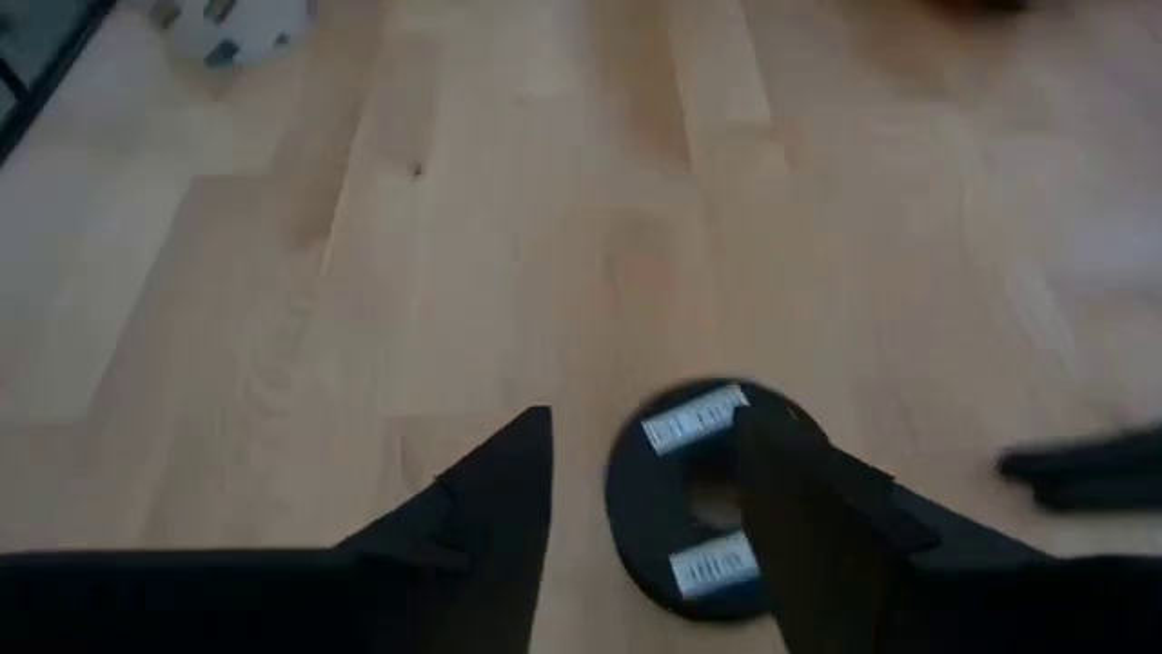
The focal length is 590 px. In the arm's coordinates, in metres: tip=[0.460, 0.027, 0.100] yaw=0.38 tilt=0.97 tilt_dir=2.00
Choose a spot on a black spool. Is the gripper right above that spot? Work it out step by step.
Black spool: pixel (659, 527)
Where the gripper would land: (641, 534)
Gap right in the picture ≈ 0.005 m
Gap up in the picture ≈ 0.001 m
Picture right, in the arm's axes = (cos(yaw), sin(yaw)) = (cos(0.38), sin(0.38)) = (0.929, 0.371)
Picture up, in the arm's axes = (-sin(yaw), cos(yaw)) = (-0.371, 0.929)
Move = gap right × picture right + gap up × picture up = 0.005 × (0.929, 0.371) + 0.001 × (-0.371, 0.929) = (0.004, 0.003) m
Target = tip + move = (0.460, 0.027) + (0.004, 0.003) = (0.464, 0.030) m
Length of the move = √(0.004² + 0.003²) = 0.005 m
Lined up (within 0.02 m)? 0.005 < 0.02, so yes
